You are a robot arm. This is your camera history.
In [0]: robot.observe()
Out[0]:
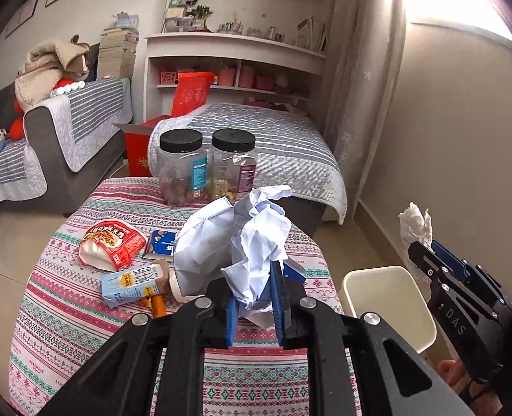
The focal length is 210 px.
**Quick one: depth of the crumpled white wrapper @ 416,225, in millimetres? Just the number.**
149

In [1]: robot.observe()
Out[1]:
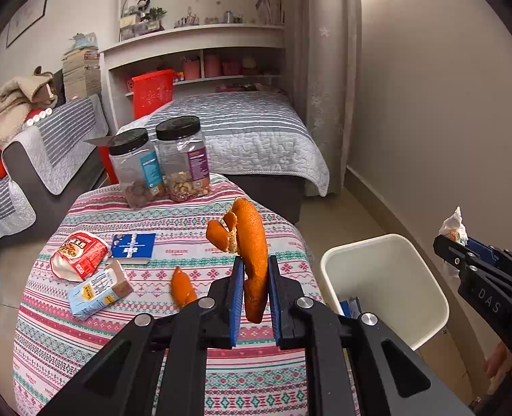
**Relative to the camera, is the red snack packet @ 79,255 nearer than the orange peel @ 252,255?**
No.

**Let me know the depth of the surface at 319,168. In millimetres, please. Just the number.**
513

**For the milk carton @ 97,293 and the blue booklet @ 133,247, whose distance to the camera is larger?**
blue booklet

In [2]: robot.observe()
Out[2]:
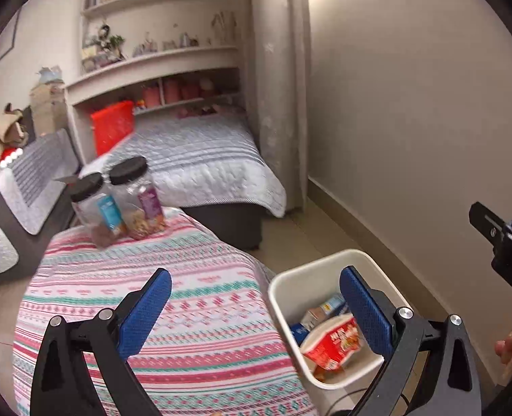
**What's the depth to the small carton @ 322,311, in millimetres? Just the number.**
390

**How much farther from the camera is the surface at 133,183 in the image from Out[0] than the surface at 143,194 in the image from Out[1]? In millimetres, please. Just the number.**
78

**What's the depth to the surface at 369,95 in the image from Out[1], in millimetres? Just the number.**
662

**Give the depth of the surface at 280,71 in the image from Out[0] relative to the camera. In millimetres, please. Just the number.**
1109

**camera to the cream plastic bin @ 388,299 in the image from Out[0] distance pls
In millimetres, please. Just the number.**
433

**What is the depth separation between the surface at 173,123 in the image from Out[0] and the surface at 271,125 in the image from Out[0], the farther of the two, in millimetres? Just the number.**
100

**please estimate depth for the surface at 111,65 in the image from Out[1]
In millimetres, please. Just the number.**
634

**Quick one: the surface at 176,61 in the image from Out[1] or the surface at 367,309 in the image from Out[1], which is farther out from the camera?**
surface at 176,61 in the image from Out[1]

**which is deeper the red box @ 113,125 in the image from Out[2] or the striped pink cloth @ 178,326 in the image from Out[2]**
red box

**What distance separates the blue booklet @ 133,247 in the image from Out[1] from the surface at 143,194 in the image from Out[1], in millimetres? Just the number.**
140

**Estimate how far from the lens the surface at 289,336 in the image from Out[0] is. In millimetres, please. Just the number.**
64

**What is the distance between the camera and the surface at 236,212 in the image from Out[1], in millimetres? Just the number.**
124

